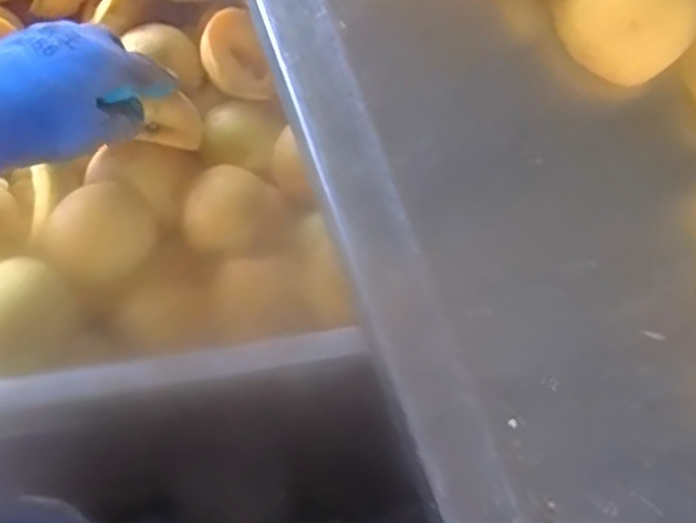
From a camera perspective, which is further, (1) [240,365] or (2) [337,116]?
(1) [240,365]

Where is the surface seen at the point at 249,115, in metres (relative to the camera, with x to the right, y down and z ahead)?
(-0.070, -0.103, 0.506)

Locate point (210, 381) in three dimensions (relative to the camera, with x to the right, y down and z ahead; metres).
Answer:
(-0.080, 0.069, 0.420)

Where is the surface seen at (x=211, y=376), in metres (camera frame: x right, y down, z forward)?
(-0.079, 0.066, 0.421)

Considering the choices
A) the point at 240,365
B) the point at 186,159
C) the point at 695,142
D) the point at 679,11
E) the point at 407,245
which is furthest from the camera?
the point at 186,159

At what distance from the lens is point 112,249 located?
1.405 feet

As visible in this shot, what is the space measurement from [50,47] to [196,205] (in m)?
0.13

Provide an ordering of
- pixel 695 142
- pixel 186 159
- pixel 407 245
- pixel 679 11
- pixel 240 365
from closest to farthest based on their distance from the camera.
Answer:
pixel 407 245 → pixel 679 11 → pixel 695 142 → pixel 240 365 → pixel 186 159

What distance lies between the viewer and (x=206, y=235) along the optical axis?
0.46 m

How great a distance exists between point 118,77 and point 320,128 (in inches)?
7.18

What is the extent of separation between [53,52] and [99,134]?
0.05 metres

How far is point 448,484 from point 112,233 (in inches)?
10.80

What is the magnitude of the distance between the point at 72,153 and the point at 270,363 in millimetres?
160

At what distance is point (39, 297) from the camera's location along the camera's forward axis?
1.461 feet

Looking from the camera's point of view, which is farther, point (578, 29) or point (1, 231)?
point (1, 231)

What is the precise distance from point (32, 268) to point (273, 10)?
256 mm

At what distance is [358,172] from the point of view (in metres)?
0.26

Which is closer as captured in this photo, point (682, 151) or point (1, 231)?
point (682, 151)

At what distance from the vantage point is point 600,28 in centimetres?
32.5

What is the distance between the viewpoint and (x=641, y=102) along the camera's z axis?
36.1 cm

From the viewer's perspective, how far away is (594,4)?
1.064 ft

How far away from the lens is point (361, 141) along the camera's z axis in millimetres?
261

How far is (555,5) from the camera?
33.9cm
